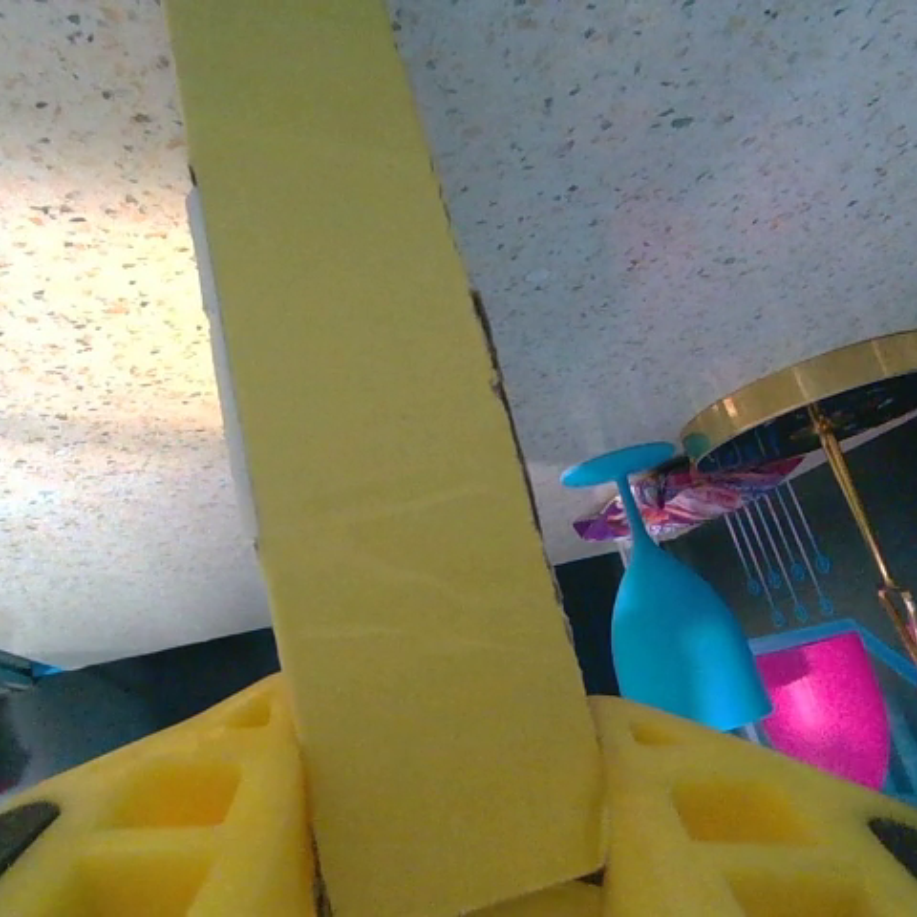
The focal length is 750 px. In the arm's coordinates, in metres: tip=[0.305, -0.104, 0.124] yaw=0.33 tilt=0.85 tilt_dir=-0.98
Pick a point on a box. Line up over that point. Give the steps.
Box: pixel (356, 438)
Spot straight below the gripper: (273, 26)
Gap right in the picture ≈ -0.002 m
Gap up in the picture ≈ 0.022 m, after correcting for the viewing angle (in raw pixels, the point is below the landing spot)
Picture right, in the arm's axes = (cos(yaw), sin(yaw)) = (cos(0.33), sin(0.33)) = (0.946, 0.324)
Picture up, in the arm's axes = (-sin(yaw), cos(yaw)) = (-0.324, 0.946)
Move = gap right × picture right + gap up × picture up = -0.002 × (0.946, 0.324) + 0.022 × (-0.324, 0.946) = (-0.009, 0.020) m
Target = tip + move = (0.305, -0.104) + (-0.009, 0.020) = (0.296, -0.084) m
Length of the move = √((-0.009)² + 0.020²) = 0.022 m
Lined up to begin with (within 0.02 m)? 0.022 ≥ 0.02, so no
